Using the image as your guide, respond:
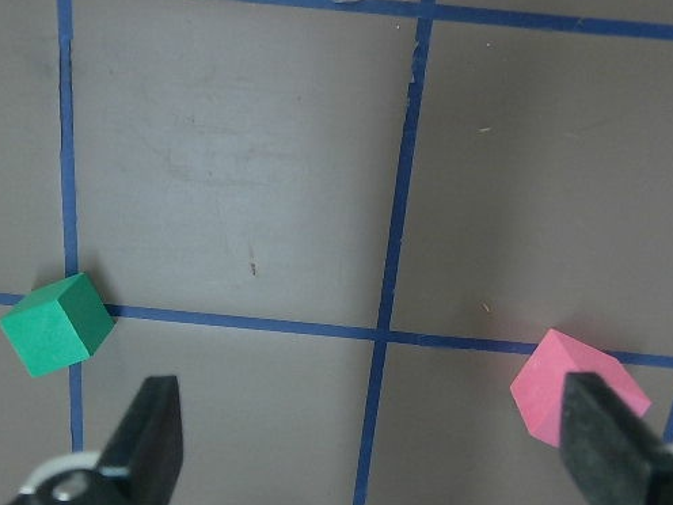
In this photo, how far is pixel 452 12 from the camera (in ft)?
1.346

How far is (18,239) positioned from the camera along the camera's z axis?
0.469m

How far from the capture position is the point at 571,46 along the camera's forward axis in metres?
0.417

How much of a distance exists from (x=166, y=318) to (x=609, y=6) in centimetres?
38.1

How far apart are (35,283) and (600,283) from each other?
42.4cm

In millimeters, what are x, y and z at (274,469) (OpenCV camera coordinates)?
(-52, 181, 536)

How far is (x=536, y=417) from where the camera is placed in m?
0.450

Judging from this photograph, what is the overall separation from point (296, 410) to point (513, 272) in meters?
0.203

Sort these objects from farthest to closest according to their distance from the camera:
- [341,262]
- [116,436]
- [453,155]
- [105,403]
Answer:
[105,403] → [341,262] → [453,155] → [116,436]

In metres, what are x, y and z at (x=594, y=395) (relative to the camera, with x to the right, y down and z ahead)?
(0.052, 0.029, 0.131)

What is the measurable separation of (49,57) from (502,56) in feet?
1.002

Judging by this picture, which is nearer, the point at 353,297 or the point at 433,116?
the point at 433,116

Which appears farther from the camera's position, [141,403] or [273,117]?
[273,117]

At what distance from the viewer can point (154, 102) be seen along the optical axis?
433 mm

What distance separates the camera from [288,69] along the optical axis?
424 mm

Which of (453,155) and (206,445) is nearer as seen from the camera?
(453,155)

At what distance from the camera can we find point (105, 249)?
0.471 meters

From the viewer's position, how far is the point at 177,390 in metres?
0.142

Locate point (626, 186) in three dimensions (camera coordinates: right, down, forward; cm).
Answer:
(20.3, -4.6, 44.8)

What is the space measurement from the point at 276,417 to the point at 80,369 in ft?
0.528

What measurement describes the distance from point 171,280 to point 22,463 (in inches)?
8.73

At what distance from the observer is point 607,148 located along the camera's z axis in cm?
43.9

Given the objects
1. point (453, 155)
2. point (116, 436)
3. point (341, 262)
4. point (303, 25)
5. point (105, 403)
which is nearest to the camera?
point (116, 436)
